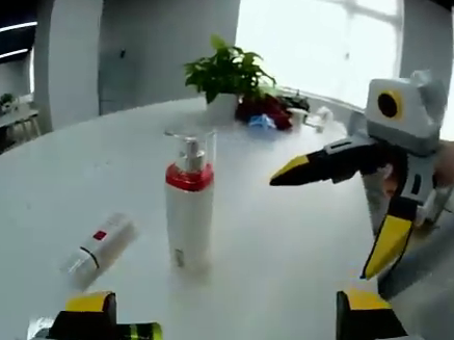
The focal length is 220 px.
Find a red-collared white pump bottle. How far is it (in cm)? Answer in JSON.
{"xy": [190, 174], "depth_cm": 18.4}
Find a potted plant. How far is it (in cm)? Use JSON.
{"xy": [230, 77], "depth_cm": 76.2}
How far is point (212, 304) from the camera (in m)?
0.221
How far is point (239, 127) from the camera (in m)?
0.856
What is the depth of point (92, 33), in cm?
166.5
